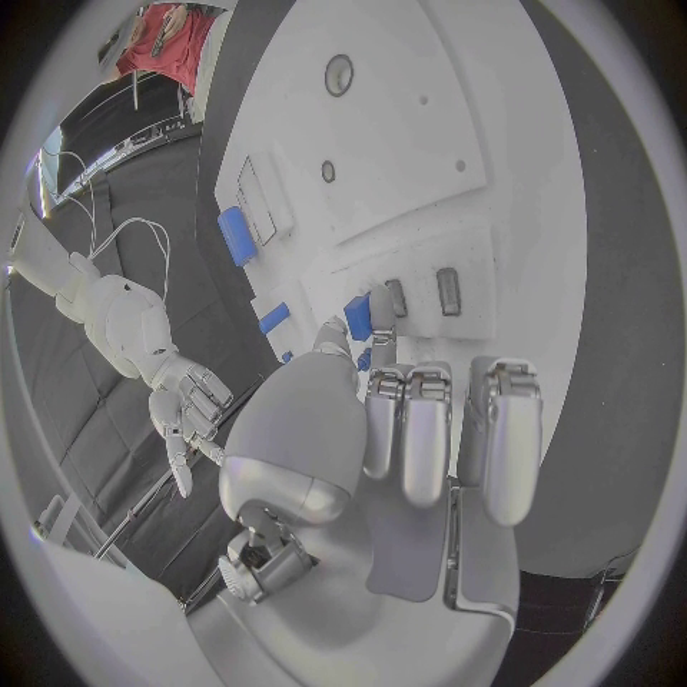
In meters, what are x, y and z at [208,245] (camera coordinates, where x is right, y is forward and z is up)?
(-0.364, 0.421, 0.211)

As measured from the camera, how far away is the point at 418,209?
3.73 inches

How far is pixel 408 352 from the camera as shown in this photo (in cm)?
15.4

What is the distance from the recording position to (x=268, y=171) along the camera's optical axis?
14.3 centimetres

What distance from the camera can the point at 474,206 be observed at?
0.247ft

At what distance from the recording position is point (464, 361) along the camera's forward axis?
121 mm

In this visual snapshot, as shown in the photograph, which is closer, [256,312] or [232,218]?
[232,218]

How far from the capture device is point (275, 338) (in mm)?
301

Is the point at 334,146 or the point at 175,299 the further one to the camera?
the point at 175,299

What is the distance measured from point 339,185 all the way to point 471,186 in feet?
0.258

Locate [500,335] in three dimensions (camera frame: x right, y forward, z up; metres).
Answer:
(0.092, 0.096, 0.004)

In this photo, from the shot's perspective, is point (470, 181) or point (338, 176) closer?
point (470, 181)

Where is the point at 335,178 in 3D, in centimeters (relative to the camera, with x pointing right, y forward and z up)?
(-0.6, 11.0, 8.6)

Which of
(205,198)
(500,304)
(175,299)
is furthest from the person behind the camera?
(175,299)

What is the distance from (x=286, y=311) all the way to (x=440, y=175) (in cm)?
19.1

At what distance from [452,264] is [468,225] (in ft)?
0.061

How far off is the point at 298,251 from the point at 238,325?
43.3cm

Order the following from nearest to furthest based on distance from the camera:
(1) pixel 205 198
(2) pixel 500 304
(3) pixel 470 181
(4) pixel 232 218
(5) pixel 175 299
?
(3) pixel 470 181 → (2) pixel 500 304 → (4) pixel 232 218 → (1) pixel 205 198 → (5) pixel 175 299

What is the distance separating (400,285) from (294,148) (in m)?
0.119

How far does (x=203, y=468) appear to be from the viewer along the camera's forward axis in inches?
32.07

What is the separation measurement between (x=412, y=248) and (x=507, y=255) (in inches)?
2.04

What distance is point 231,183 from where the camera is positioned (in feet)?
0.679

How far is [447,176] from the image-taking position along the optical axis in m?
0.072
